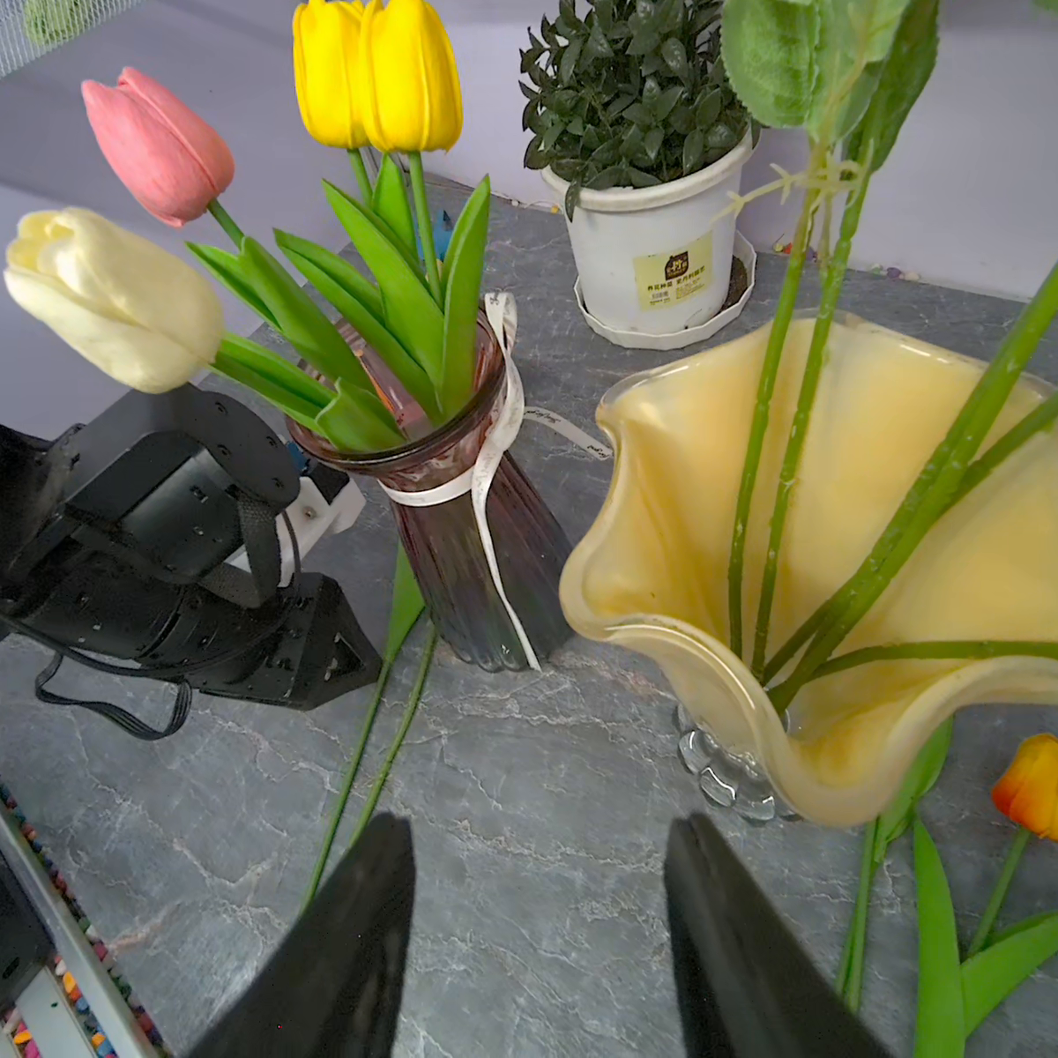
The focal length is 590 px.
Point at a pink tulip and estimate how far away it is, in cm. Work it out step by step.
Location: (167, 152)
Endpoints: (119, 176), (182, 103)
Size in pixels = sqrt((182 - 119)**2 + (176 - 103)**2) = 96 px
Real size ~ 3.2 cm
Distance from the camera = focal length * real size / size in pixels = 590 * 3.2 / 96 = 19.7 cm
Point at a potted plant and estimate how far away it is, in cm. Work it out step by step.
Location: (637, 122)
Endpoints: (542, 174), (740, 174)
Size in pixels = 740 - 542 = 198 px
Real size ~ 14.2 cm
Distance from the camera = focal length * real size / size in pixels = 590 * 14.2 / 198 = 42.3 cm
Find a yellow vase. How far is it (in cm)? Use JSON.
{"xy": [1014, 570], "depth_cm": 16.0}
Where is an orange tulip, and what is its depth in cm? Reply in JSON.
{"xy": [1037, 795], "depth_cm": 28.0}
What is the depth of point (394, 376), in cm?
27.8
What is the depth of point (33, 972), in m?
0.356
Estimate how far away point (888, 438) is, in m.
0.198
